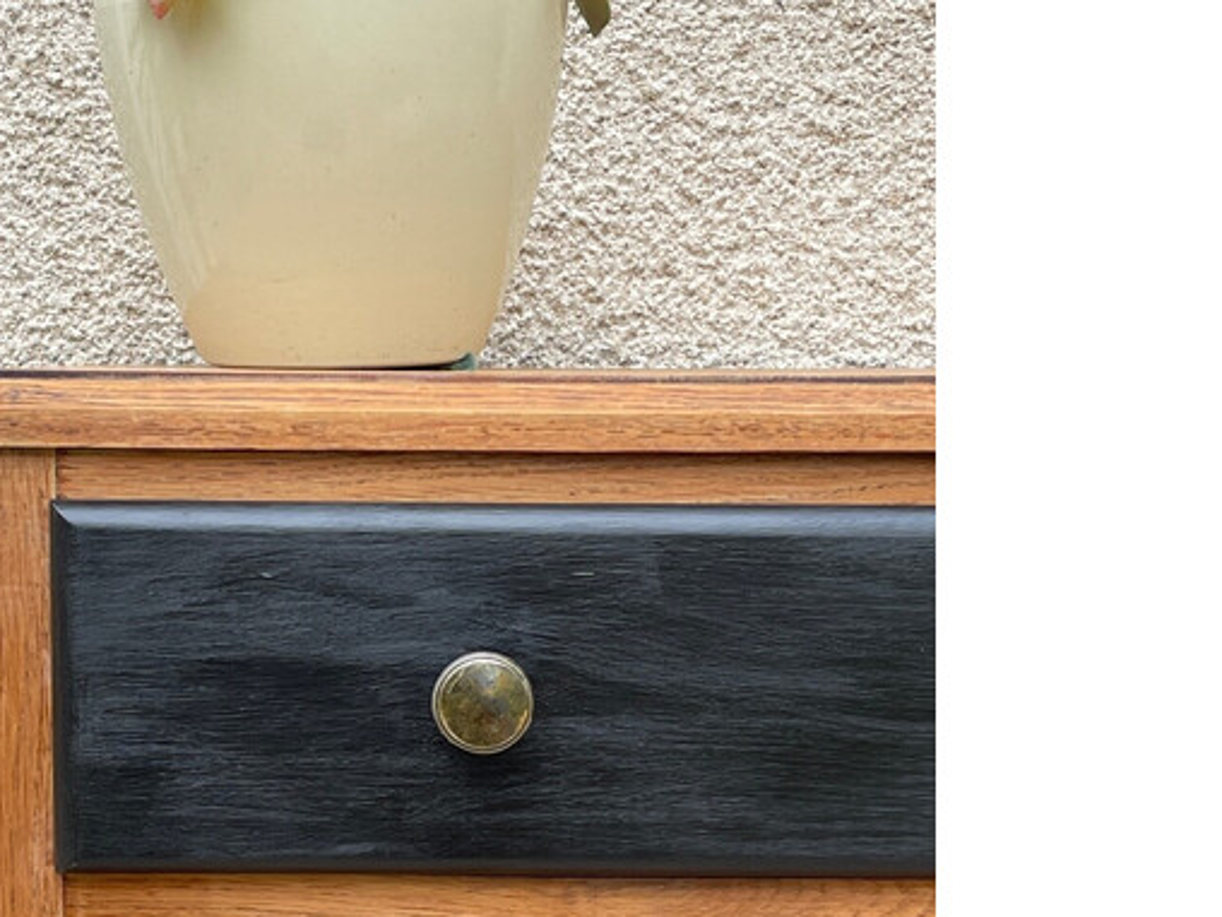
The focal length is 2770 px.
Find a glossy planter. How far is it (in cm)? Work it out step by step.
Pixel: (335, 152)
Edge pixels: (138, 191), (552, 114)
Apparent size = √((552 − 138)² + (191 − 114)²) = 421 px
Real size ≈ 15.2 cm
Distance from the camera = focal length × real size ÷ apparent size = 2770 × 15.2 ÷ 421 = 100.0 cm
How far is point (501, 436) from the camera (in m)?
0.91
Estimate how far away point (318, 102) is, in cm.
98.1
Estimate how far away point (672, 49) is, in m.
1.32
